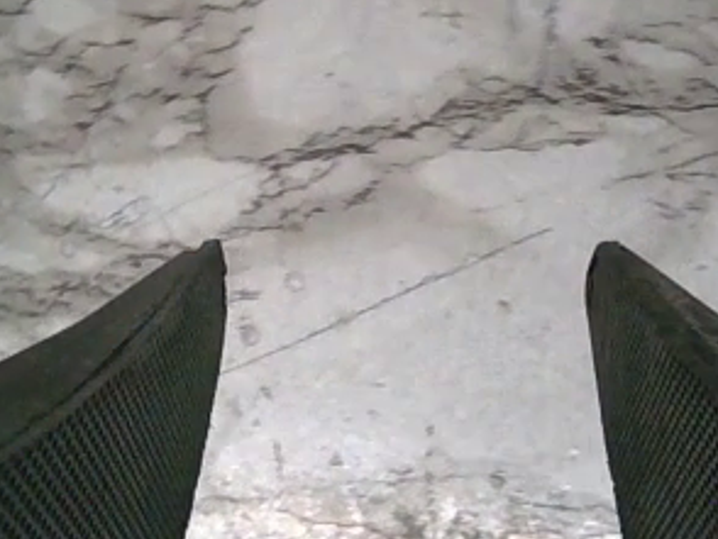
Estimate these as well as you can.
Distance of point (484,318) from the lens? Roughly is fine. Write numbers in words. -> Twenty-seven centimetres
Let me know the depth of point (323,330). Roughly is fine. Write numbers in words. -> Twenty-eight centimetres
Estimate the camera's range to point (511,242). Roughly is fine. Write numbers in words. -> Twenty-six centimetres
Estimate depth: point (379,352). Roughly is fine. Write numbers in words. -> Twenty-eight centimetres
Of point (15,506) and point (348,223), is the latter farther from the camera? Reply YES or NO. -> YES
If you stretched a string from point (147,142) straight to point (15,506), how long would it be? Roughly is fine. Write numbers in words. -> Twenty-two centimetres
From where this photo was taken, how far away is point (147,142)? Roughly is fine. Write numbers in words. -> Twenty-nine centimetres
